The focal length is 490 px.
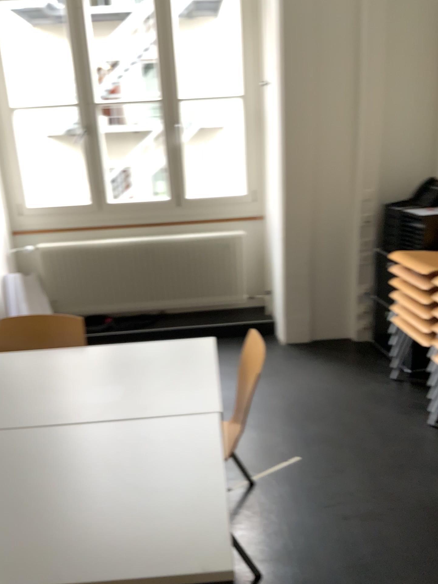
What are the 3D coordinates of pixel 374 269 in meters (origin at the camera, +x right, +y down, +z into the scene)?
(1.18, -0.17, 3.72)

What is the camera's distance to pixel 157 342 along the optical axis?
2142 millimetres

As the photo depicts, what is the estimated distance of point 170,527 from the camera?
3.74 ft

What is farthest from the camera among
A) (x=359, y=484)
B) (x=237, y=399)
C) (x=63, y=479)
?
(x=359, y=484)

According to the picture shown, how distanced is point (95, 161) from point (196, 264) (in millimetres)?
1115

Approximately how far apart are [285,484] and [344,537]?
1.24ft

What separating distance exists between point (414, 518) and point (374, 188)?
7.30ft

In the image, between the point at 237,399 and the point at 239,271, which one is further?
the point at 239,271

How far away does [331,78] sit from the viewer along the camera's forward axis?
3253 mm

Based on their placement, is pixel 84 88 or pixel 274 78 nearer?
pixel 274 78

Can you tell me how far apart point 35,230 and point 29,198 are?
26cm

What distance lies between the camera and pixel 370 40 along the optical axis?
10.4ft

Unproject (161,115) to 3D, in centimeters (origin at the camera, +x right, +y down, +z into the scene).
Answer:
(-43, -134, 372)

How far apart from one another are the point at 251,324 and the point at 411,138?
5.85ft

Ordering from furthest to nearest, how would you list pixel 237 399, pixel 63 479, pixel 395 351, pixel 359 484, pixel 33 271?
1. pixel 33 271
2. pixel 395 351
3. pixel 359 484
4. pixel 237 399
5. pixel 63 479

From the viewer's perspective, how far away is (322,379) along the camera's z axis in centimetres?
326

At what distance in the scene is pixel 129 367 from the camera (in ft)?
6.30

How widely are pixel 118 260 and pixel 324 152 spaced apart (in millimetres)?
1767

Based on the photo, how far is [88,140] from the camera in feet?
12.2

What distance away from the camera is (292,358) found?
11.8 ft

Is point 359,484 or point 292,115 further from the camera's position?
point 292,115

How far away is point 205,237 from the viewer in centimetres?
395

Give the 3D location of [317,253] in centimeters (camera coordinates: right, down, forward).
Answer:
(73, -29, 364)
